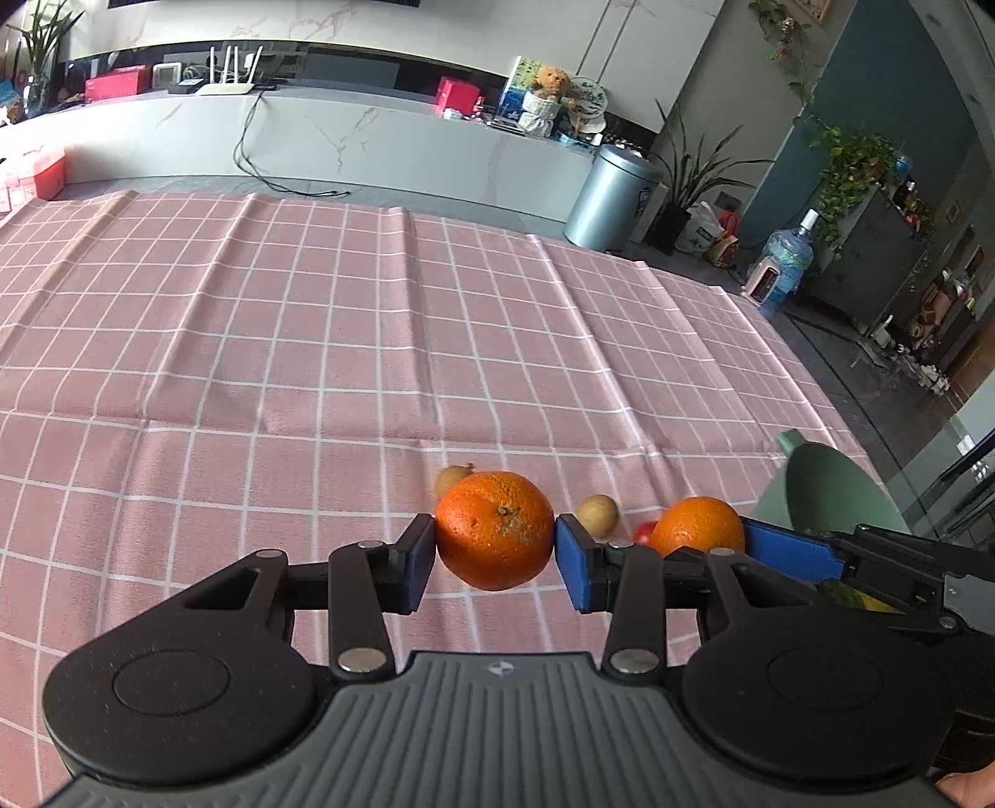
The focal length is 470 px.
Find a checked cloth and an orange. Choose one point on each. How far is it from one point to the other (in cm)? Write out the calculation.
Checked cloth: pixel (311, 348), depth ≈ 30.6 cm
Orange: pixel (494, 529), depth ≈ 13.7 cm
Offset across the image ≈ 15.4 cm
Depth offset = 30.6 − 13.7 = 16.9 cm
Distance = √(offset across the image² + depth offset²) = √(15.4² + 16.9²) = 22.9 cm
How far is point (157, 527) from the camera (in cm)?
18.5
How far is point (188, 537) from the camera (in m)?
0.190
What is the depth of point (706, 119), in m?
1.720
